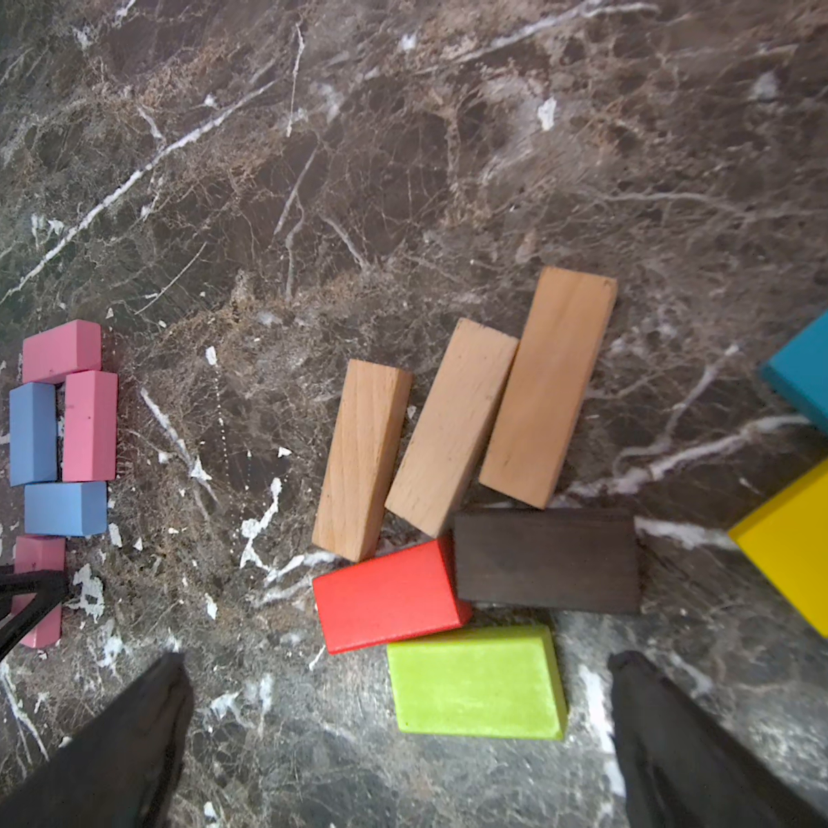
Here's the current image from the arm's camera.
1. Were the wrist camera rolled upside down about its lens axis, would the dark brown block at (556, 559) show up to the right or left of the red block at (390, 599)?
Left.
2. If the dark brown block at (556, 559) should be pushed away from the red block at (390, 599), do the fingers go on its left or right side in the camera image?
Left.
